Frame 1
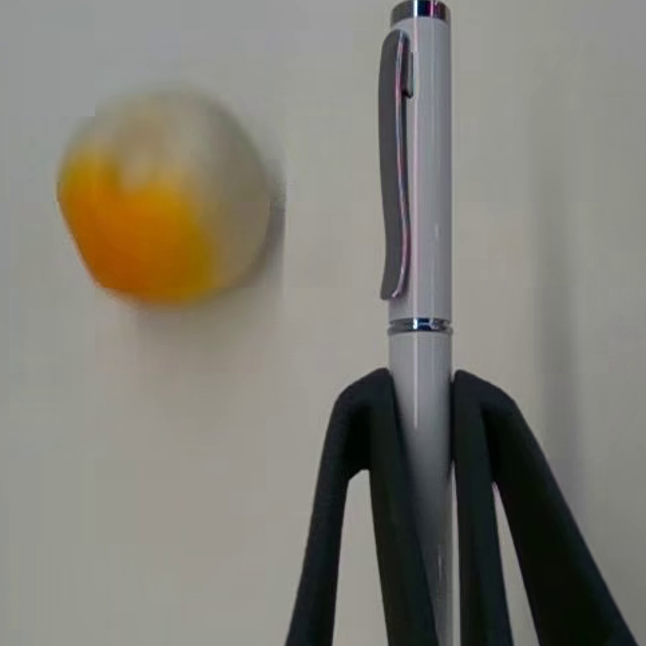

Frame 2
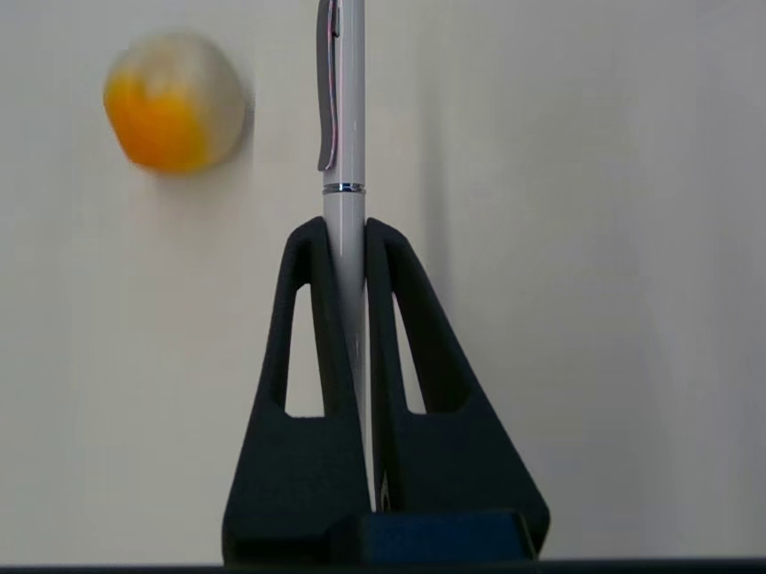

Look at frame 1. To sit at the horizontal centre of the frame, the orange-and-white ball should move right.
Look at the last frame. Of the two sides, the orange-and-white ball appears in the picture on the left.
